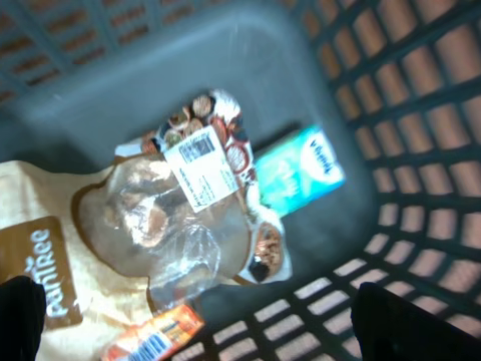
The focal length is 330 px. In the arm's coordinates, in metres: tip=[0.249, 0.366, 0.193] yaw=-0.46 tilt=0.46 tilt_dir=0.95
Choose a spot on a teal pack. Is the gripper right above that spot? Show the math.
Teal pack: at (300, 171)
Going straight down, the gripper lands at: (179, 228)
Error right in the picture ≈ 0.091 m
Error up in the picture ≈ 0.042 m
Picture right, in the arm's axes = (cos(yaw), sin(yaw)) = (cos(-0.46), sin(-0.46)) = (0.896, -0.444)
Picture up, in the arm's axes = (-sin(yaw), cos(yaw)) = (0.444, 0.896)
Move = error right * picture right + error up * picture up = 0.091 * (0.896, -0.444) + 0.042 * (0.444, 0.896) = (0.100, -0.003) m
Target = tip + move = (0.249, 0.366) + (0.100, -0.003) = (0.349, 0.363) m
Length of the move = sqrt(0.100^2 + (-0.003)^2) = 0.100 m
Lined up (within 0.02 m)? 0.100 >= 0.02, so no
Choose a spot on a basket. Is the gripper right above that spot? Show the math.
Basket: at (389, 70)
Going straight down, the gripper lands at: (179, 228)
Error right in the picture ≈ 0.130 m
Error up in the picture ≈ 0.105 m
Picture right, in the arm's axes = (cos(yaw), sin(yaw)) = (cos(-0.46), sin(-0.46)) = (0.896, -0.444)
Picture up, in the arm's axes = (-sin(yaw), cos(yaw)) = (0.444, 0.896)
Move = error right * picture right + error up * picture up = 0.130 * (0.896, -0.444) + 0.105 * (0.444, 0.896) = (0.163, 0.036) m
Target = tip + move = (0.249, 0.366) + (0.163, 0.036) = (0.412, 0.402) m
Length of the move = sqrt(0.163^2 + 0.036^2) = 0.167 m
Lined up (within 0.02 m)? 0.167 >= 0.02, so no
